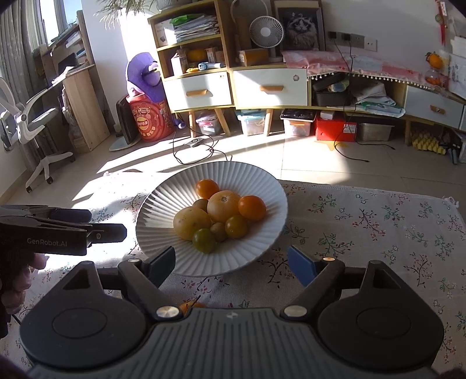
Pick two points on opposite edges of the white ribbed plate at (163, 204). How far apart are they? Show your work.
Actual size ≈ 20.2 cm
Edges: (137, 239), (287, 199)
Size in the image = √((287 - 137)² + (239 - 199)²) = 155 px
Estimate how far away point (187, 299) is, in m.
0.233
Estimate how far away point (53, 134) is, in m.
1.486
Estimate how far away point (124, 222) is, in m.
0.332
